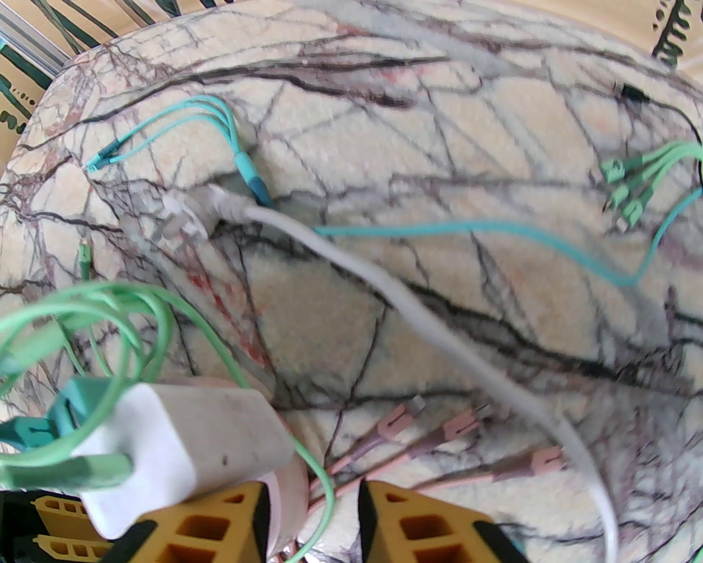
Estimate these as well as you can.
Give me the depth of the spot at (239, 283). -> ~17.9 centimeters.
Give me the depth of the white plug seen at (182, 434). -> ~7.6 centimeters.
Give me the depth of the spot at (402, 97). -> ~17.7 centimeters.
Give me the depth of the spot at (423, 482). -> ~13.3 centimeters.
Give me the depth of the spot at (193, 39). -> ~25.3 centimeters.
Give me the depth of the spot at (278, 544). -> ~12.9 centimeters.
